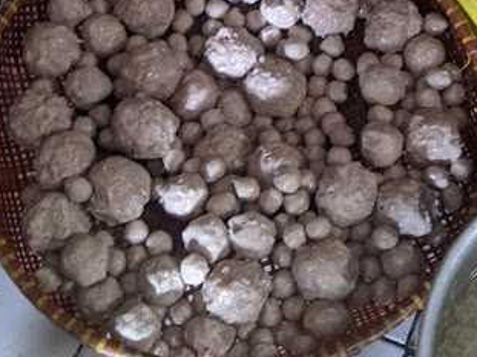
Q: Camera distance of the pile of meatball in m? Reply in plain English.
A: About 1.83 m from the camera.
